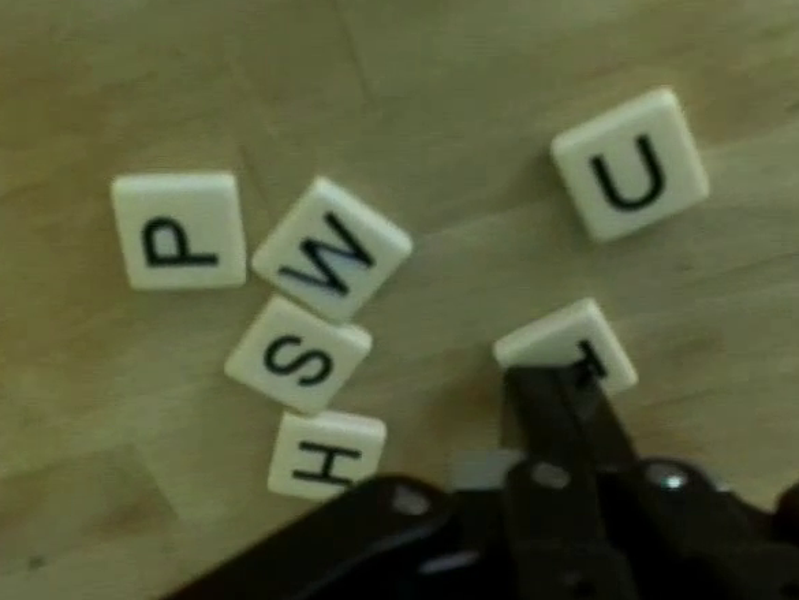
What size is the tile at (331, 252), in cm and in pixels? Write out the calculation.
True size ≈ 1.9 cm
Opposite edges: (284, 217), (378, 288)
Size in the image = √((378 - 284)² + (288 - 217)²) = 118 px
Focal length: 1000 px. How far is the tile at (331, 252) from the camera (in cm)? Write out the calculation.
Depth = focal length × true size / size in the image = 1000 × 1.9 / 118 = 16.1 cm
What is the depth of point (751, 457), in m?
0.185
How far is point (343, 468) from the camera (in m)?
0.182
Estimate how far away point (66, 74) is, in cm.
14.5
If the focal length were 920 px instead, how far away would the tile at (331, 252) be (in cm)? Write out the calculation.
Depth = focal length × true size / size in the image = 920 × 1.9 / 118 = 14.8 cm
